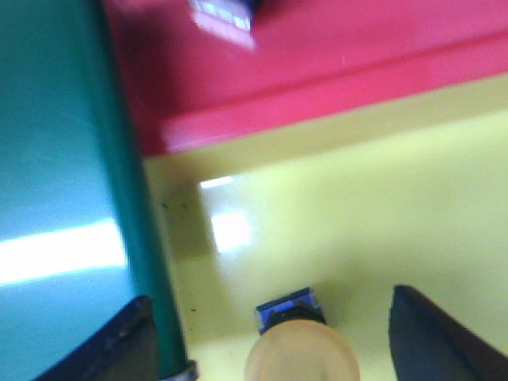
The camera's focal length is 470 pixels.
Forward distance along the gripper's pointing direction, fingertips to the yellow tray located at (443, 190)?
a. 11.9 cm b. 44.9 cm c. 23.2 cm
a.
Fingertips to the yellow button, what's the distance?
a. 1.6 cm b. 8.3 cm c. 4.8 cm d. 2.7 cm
c.
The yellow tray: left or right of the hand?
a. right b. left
a.
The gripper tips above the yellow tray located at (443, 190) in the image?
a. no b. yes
a.
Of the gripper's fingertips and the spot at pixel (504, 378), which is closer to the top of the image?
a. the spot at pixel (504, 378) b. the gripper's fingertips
b.
